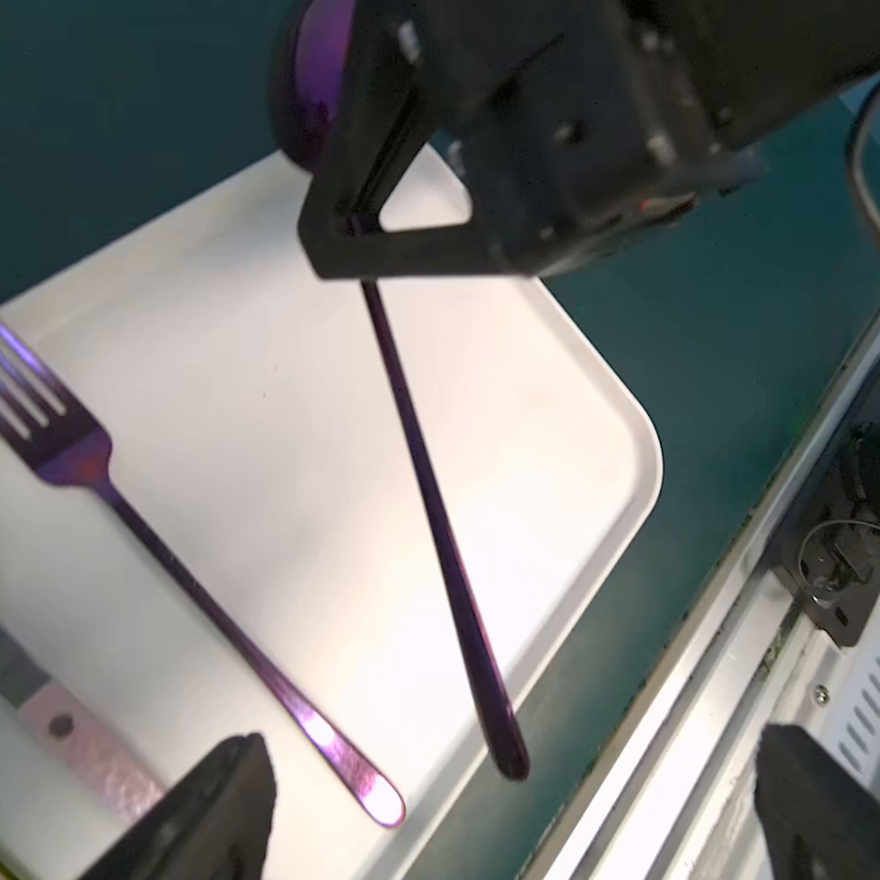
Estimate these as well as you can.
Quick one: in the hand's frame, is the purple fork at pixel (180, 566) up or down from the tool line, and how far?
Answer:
It's 5.9 cm down in the gripper's frame.
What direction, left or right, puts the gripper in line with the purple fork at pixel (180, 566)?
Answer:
I'd say left.
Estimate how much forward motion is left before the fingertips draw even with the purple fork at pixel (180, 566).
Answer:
9.4 cm in the pointing direction.
